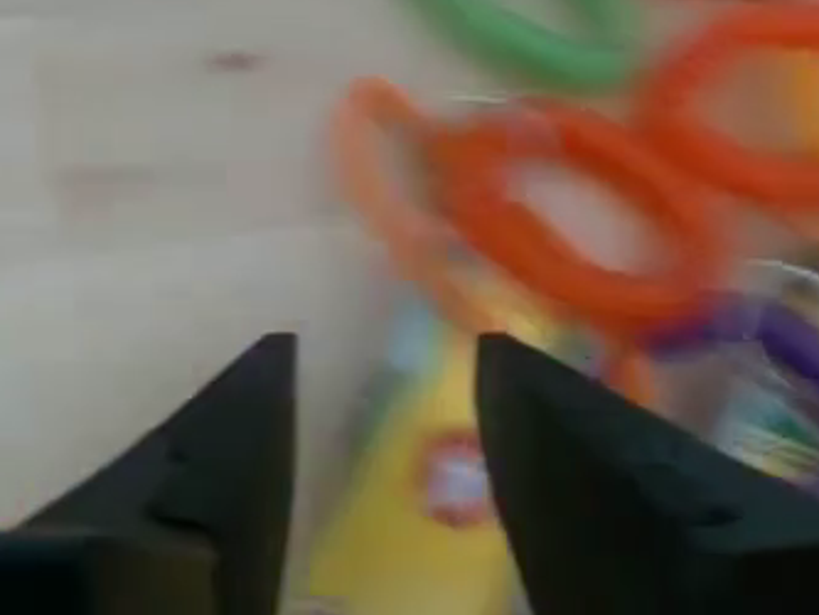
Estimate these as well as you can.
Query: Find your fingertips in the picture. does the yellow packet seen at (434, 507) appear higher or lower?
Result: lower
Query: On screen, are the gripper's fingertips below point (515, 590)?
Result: no
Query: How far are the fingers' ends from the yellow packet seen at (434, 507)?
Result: 3.8 cm
